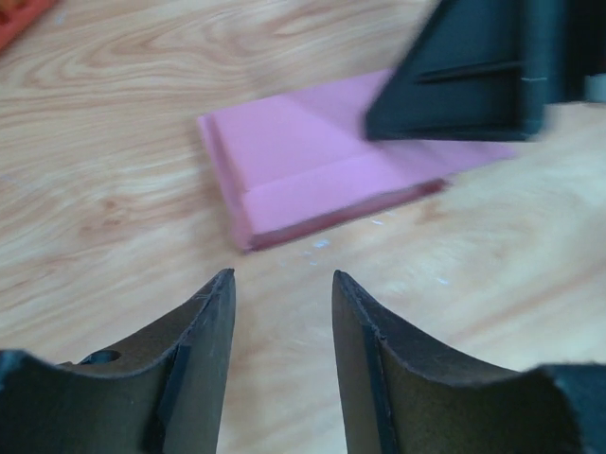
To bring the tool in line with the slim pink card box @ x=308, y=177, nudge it right.
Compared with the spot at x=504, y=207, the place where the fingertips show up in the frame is lower.
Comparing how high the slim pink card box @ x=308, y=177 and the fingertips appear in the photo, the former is higher.
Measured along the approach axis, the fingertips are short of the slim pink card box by 60 mm.
